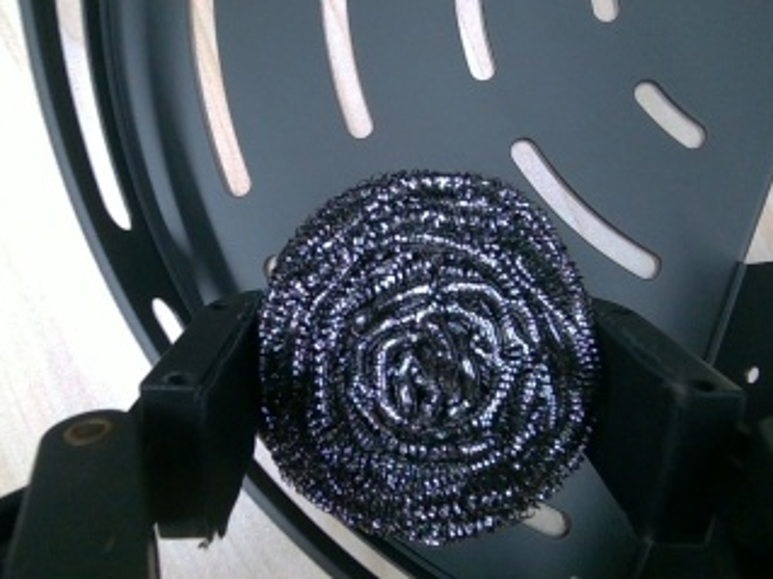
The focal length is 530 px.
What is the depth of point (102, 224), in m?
0.128
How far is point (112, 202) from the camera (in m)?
0.159
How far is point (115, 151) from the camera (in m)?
0.155
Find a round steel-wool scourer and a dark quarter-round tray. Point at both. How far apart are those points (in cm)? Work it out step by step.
Round steel-wool scourer: pixel (430, 359), depth ≈ 6.8 cm
Dark quarter-round tray: pixel (718, 52), depth ≈ 15.2 cm
Offset across the image ≈ 12.4 cm
Depth offset = 15.2 - 6.8 = 8.4 cm
Total distance = √(offset across the image² + depth offset²) = √(12.4² + 8.4²) = 15.0 cm
